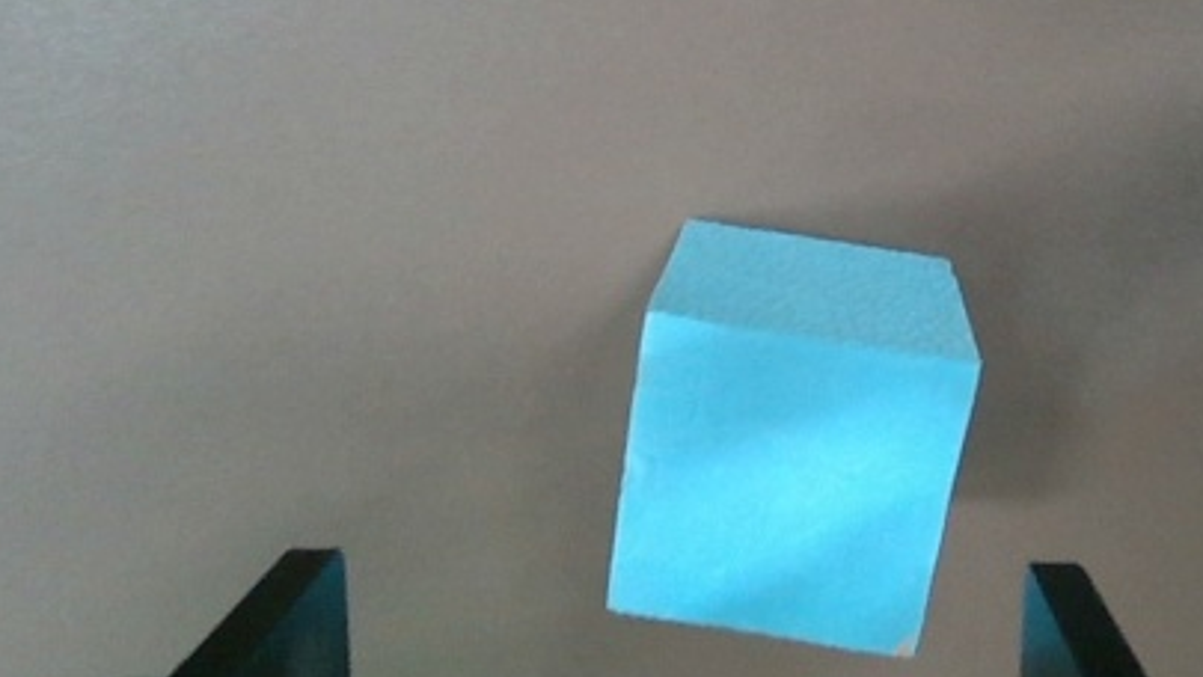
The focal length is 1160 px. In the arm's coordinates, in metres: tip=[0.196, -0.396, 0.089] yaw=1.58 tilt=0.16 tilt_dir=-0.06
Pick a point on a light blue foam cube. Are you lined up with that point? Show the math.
Light blue foam cube: at (803, 363)
Going straight down, the gripper lands at: (701, 478)
Offset right in the picture ~ 0.018 m
Offset up in the picture ~ 0.022 m
Picture right, in the arm's axes = (cos(yaw), sin(yaw)) = (cos(1.58), sin(1.58)) = (-0.009, 1.000)
Picture up, in the arm's axes = (-sin(yaw), cos(yaw)) = (-1.000, -0.009)
Move = offset right * picture right + offset up * picture up = 0.018 * (-0.009, 1.000) + 0.022 * (-1.000, -0.009) = (-0.022, 0.018) m
New position = tip + move = (0.196, -0.396) + (-0.022, 0.018) = (0.174, -0.378) m
Distance to move = sqrt((-0.022)**2 + 0.018**2) = 0.028 m
Lined up (within 0.02 m)? 0.028 >= 0.02, so no
